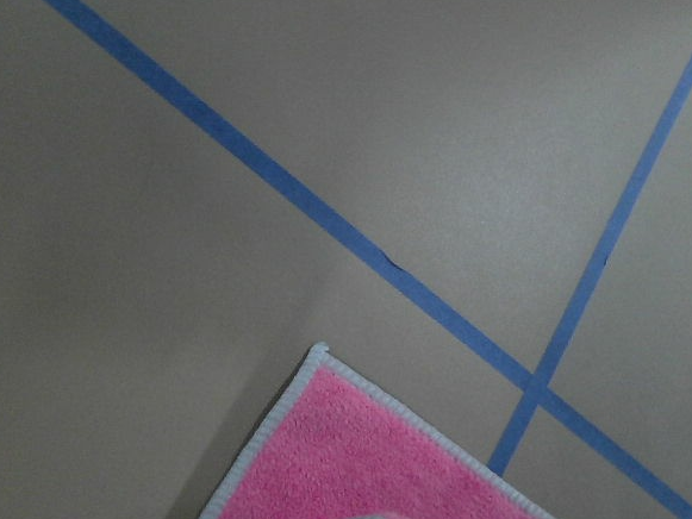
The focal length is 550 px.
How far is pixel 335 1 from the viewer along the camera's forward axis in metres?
0.267

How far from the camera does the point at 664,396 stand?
302 mm

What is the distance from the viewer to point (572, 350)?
0.939ft

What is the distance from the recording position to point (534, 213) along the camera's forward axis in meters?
0.290

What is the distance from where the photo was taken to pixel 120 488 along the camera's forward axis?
20.9 centimetres

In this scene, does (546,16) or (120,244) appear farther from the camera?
(546,16)

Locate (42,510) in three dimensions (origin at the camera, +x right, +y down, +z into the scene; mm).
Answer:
(-110, 91, 200)

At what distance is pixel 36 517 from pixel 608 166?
31.8 centimetres

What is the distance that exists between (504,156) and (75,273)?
0.210 meters

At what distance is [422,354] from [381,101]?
0.403 ft

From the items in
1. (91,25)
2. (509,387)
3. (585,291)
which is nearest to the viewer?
(91,25)

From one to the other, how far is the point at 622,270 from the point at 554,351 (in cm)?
6.5

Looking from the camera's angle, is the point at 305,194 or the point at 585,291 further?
the point at 585,291

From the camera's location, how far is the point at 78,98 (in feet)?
0.731

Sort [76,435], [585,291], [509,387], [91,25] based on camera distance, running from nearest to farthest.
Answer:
1. [76,435]
2. [91,25]
3. [509,387]
4. [585,291]

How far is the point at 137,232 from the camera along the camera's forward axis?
22.3 cm

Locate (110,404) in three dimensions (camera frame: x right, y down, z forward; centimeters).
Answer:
(-9.0, 5.6, 21.2)

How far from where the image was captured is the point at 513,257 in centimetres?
28.2

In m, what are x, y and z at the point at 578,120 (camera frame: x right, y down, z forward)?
(0.129, -0.077, 0.308)

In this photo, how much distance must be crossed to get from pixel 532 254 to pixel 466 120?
7.7cm

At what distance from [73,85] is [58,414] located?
130 millimetres

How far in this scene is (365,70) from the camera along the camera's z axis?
268 millimetres
